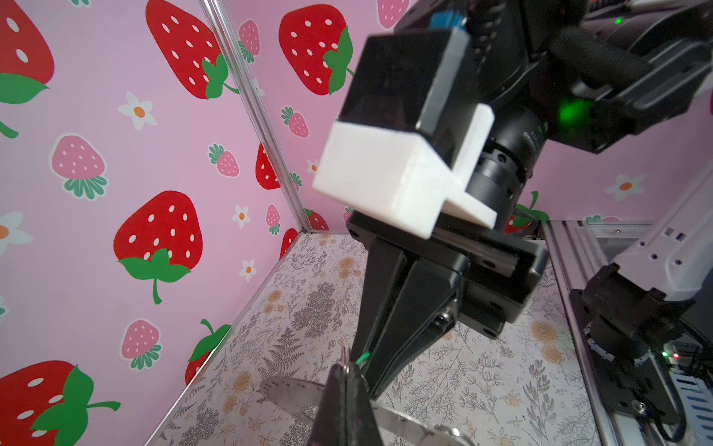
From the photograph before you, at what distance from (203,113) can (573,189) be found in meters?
0.890

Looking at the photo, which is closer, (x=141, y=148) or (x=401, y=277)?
(x=401, y=277)

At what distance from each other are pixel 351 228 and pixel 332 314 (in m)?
0.487

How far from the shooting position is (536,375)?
40.2cm

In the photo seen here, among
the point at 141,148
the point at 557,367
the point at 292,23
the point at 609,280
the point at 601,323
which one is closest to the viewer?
the point at 609,280

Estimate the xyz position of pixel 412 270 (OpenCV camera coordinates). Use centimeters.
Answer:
(3.3, 1.7, 12.3)

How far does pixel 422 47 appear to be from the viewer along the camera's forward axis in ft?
0.205

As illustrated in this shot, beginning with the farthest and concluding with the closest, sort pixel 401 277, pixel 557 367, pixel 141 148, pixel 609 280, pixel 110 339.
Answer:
pixel 141 148
pixel 110 339
pixel 557 367
pixel 609 280
pixel 401 277

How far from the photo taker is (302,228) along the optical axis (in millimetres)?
957

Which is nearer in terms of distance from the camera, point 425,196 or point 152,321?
point 425,196

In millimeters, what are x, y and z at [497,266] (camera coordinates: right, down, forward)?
(72, 14, 118)

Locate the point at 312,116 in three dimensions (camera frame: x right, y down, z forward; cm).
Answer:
(-9.3, -30.5, 69.1)

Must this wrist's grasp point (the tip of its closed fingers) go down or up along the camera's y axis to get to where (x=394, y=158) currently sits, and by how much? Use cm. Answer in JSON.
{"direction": "up", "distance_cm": 6.8}

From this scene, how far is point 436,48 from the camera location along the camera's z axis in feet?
0.198

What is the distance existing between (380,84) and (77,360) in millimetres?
632

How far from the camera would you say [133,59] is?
0.486m

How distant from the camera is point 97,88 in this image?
0.441 m

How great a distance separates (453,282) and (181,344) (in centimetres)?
66.4

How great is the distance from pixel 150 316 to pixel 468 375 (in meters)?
0.628

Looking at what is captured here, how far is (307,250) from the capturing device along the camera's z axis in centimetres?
82.3

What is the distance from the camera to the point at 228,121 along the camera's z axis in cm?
66.9

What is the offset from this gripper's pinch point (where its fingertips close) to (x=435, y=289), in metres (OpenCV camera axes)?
(0.043, -0.027, 0.022)

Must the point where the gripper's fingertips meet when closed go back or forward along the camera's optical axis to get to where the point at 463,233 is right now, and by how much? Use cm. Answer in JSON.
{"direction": "forward", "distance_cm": 3.0}

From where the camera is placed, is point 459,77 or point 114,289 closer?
point 459,77

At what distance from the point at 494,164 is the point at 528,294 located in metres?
0.070

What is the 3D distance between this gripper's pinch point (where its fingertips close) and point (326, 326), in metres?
0.511

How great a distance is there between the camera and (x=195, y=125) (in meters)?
0.594
